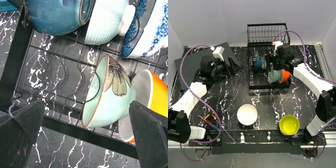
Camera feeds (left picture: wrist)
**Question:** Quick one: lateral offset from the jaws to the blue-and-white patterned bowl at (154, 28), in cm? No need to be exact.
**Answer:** right 8 cm

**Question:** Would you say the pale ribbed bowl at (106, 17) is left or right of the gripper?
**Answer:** right

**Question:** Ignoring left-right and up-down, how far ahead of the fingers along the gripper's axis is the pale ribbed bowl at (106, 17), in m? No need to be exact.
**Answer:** approximately 0.12 m

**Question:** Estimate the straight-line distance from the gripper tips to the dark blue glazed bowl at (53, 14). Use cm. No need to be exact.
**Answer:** approximately 14 cm

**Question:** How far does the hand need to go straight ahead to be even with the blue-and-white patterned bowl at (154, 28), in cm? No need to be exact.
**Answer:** approximately 9 cm

